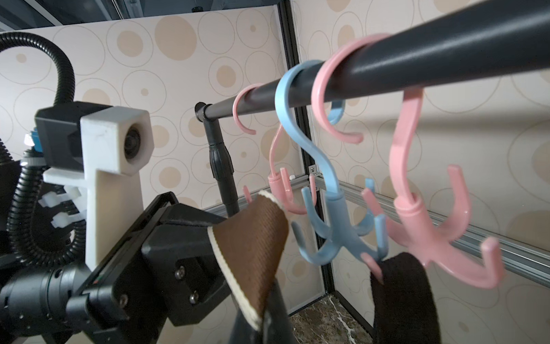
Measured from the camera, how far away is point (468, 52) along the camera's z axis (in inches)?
2.45

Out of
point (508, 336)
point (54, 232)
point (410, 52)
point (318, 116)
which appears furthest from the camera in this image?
point (508, 336)

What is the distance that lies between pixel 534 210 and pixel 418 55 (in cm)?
40.1

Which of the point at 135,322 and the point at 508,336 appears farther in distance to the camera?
the point at 508,336

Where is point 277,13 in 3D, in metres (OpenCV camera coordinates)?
(0.005, -0.447, 0.678)

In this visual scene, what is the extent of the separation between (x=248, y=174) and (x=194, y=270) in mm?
581

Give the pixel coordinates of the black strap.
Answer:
[400, 311]

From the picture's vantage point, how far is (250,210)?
0.106 m

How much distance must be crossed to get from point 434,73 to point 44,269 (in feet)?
0.822

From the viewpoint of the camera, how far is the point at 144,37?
0.549 m

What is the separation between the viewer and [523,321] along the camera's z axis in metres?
0.388

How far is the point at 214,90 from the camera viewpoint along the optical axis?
0.643 metres

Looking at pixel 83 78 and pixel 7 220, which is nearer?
pixel 7 220

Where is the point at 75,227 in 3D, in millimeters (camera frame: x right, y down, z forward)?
(-140, 36, 154)

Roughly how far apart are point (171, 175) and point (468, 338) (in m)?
0.742

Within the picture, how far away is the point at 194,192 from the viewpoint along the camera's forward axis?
0.674 metres

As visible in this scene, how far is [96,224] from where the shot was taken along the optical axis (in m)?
0.127

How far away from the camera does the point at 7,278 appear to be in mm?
161
